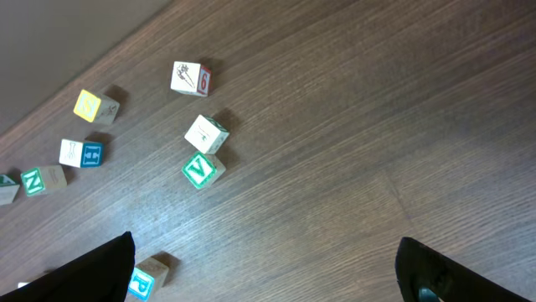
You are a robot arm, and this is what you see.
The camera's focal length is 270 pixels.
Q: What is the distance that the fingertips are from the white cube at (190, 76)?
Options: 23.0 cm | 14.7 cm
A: 23.0 cm
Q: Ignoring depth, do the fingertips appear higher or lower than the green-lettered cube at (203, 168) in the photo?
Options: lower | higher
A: lower
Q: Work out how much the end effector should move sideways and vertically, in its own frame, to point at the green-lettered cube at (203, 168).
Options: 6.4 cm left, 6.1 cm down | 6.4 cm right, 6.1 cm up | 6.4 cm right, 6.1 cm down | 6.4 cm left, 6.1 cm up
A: 6.4 cm left, 6.1 cm down
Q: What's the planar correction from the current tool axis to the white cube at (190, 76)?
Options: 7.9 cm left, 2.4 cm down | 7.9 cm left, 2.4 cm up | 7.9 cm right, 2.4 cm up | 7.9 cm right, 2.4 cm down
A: 7.9 cm left, 2.4 cm up
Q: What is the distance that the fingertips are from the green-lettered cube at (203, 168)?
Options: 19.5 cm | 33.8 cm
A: 19.5 cm
